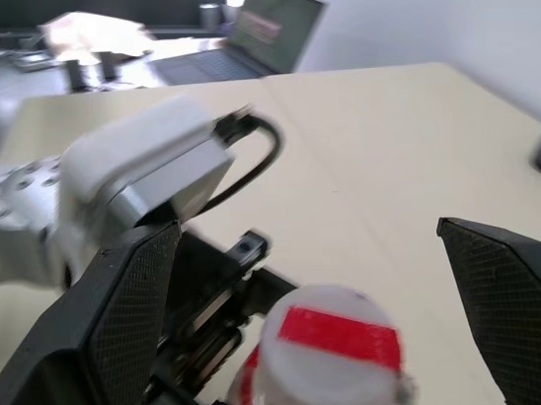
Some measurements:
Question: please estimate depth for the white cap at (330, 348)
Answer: Roughly 4.6 inches.

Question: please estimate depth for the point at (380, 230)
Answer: Roughly 15.6 inches.

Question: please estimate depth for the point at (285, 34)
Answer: Roughly 36.2 inches.

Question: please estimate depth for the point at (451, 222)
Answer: Roughly 3.9 inches.

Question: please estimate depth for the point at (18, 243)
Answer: Roughly 7.5 inches.

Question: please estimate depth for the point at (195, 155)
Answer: Roughly 4.9 inches.

